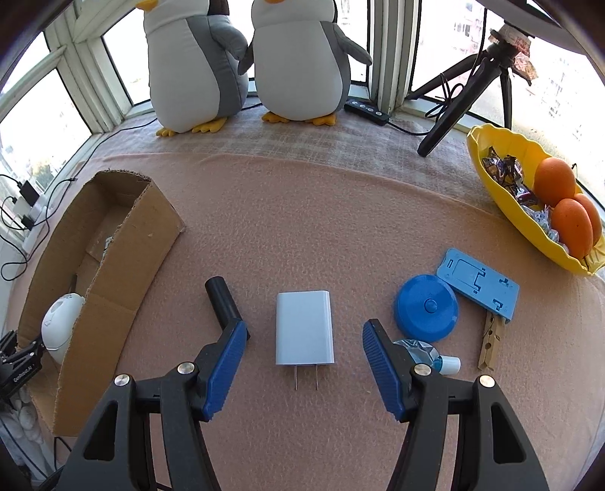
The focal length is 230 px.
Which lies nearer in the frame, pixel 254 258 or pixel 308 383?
pixel 308 383

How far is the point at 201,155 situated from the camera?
10.37 inches

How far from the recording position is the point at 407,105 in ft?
0.89

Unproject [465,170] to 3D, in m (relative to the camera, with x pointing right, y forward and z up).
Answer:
(0.201, 0.223, 0.115)

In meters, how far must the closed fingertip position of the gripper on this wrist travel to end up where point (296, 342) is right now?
0.01

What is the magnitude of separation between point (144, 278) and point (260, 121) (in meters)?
0.27

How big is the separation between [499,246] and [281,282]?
214mm

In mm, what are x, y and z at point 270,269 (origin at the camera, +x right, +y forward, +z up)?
(-26, 182, -5)

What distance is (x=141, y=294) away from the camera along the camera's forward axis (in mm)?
171

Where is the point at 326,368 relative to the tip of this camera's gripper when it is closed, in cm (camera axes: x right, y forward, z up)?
(1.4, 1.7, -3.5)

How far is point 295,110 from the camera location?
0.840 feet

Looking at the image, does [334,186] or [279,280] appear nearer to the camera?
[279,280]

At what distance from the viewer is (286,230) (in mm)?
197

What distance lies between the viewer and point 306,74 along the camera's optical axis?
208 millimetres

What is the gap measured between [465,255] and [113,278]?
0.936 ft

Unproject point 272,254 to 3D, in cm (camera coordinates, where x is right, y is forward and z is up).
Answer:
(-2.6, 18.8, 0.7)

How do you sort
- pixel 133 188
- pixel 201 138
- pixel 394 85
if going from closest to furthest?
pixel 133 188
pixel 394 85
pixel 201 138

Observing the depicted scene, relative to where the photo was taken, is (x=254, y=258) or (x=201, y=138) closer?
(x=254, y=258)

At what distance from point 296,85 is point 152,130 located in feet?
1.09

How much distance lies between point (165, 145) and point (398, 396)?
1.396ft

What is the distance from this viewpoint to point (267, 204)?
8.37 inches

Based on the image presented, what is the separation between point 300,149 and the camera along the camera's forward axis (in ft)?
0.82

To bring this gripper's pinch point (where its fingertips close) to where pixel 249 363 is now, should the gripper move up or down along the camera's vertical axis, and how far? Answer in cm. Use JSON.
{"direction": "down", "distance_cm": 3.5}

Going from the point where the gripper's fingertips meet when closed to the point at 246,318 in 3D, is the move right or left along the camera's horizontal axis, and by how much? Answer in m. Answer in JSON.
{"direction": "left", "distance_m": 0.043}

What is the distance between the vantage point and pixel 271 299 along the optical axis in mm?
171

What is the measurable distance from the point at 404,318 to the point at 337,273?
0.06 m

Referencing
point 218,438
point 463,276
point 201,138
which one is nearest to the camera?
point 218,438
